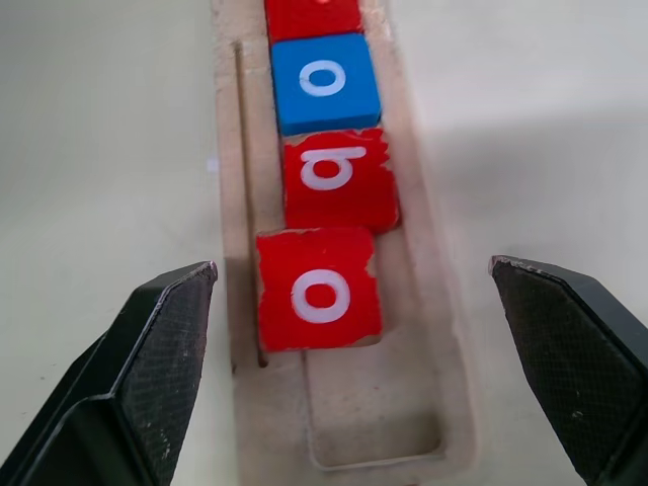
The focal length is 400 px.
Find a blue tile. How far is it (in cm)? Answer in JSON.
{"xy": [325, 80], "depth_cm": 12.7}
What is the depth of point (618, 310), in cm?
6.7
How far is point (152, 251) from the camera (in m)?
0.12
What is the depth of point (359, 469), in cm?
10.0
